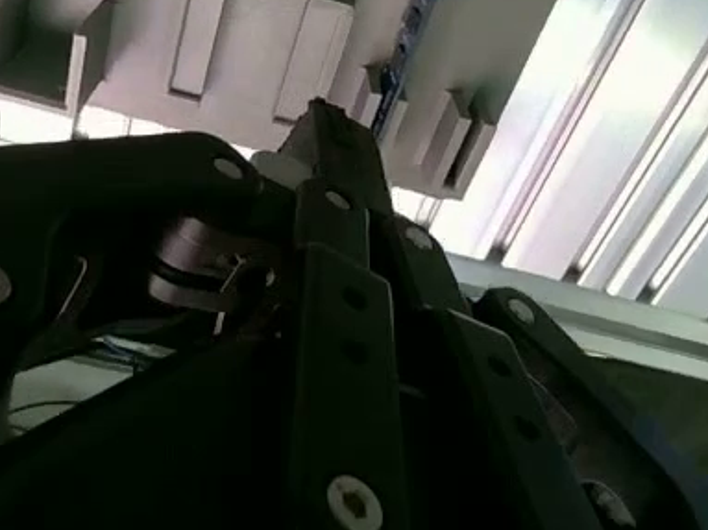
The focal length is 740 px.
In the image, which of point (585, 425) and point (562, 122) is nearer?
point (585, 425)

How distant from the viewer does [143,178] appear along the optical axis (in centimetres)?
10.2

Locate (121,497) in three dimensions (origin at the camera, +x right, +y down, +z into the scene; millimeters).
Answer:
(-21, 21, 66)

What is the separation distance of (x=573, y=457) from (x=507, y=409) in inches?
1.12

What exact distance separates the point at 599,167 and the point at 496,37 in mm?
82

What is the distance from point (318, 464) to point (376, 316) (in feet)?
0.10

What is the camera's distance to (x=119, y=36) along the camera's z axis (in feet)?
0.90

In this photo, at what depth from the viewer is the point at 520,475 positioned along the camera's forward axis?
0.08 m

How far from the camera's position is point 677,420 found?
1611mm

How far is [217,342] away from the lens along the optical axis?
0.09m

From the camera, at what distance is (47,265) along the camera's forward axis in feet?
0.26

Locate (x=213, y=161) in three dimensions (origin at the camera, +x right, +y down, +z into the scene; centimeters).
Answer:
(-2.3, -1.7, 11.6)

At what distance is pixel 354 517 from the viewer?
2.70 inches

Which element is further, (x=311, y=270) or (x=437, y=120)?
(x=437, y=120)

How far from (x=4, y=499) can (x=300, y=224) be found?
63 millimetres

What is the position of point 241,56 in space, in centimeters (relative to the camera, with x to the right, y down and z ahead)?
(-4.4, -8.2, 28.1)

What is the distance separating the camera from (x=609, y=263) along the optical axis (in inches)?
14.19

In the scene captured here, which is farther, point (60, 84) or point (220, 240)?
point (60, 84)

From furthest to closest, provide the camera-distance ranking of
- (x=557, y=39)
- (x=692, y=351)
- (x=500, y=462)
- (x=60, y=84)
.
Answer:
1. (x=692, y=351)
2. (x=557, y=39)
3. (x=60, y=84)
4. (x=500, y=462)

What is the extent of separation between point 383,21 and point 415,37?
0.02 m

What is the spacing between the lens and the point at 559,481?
8.6cm

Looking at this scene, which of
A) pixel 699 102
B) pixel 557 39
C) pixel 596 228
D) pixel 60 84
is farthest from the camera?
pixel 596 228

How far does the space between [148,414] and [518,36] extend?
0.813 feet
